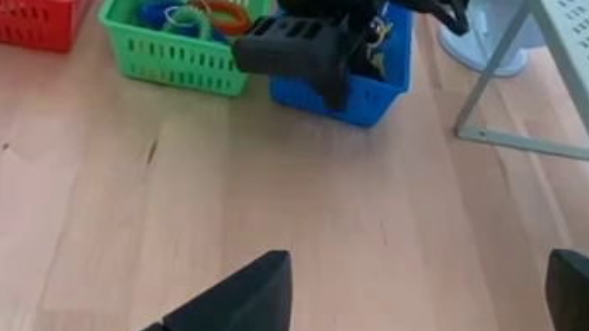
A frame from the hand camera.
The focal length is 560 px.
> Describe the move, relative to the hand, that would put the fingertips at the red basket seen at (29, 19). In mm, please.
259 millimeters to the left, 25 millimeters up, 313 millimeters forward
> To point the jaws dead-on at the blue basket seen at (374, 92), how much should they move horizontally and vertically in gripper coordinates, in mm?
12 millimeters to the left, 34 millimeters down
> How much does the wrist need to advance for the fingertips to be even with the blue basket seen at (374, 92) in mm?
around 340 millimeters
